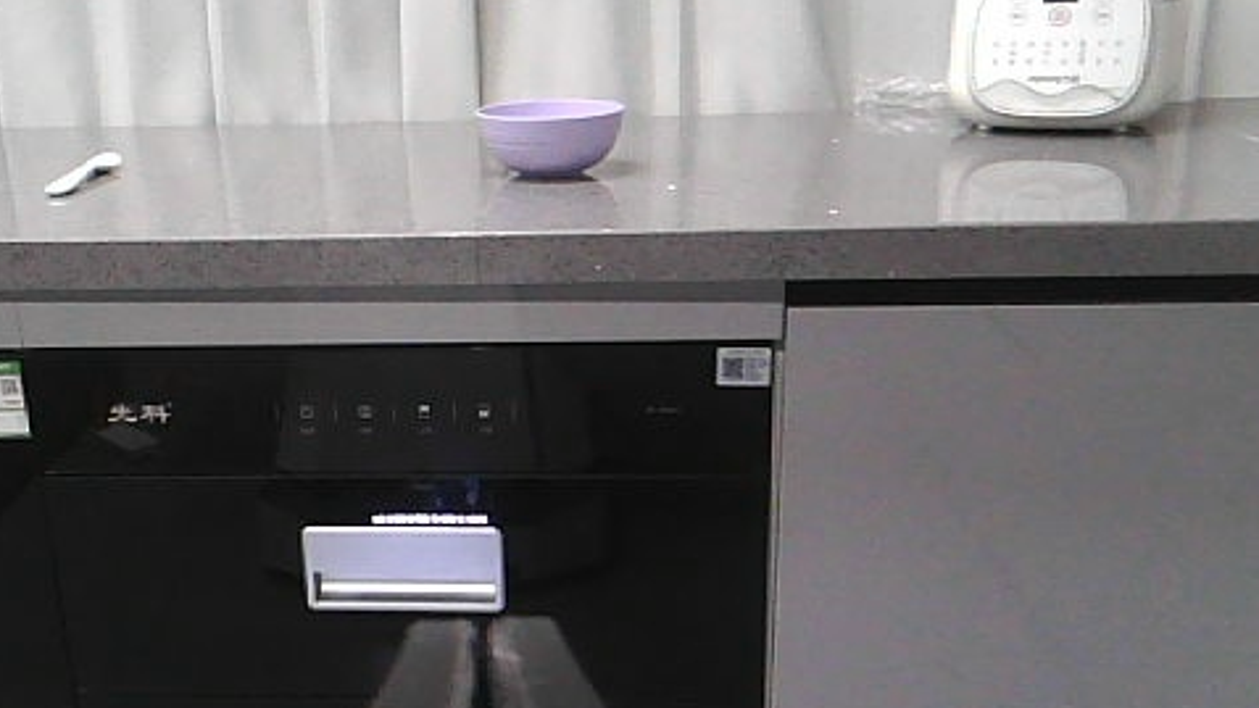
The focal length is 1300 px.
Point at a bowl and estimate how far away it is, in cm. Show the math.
Position in the image: (543, 135)
Edges: (483, 138), (615, 138)
Apparent size = 615 − 483 = 132 px
Physical size ≈ 11.4 cm
Depth = focal length × physical size ÷ apparent size = 1300 × 11.4 ÷ 132 = 112.3 cm
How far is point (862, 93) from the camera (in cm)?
151.0
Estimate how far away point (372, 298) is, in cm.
97.6
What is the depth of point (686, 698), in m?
1.070
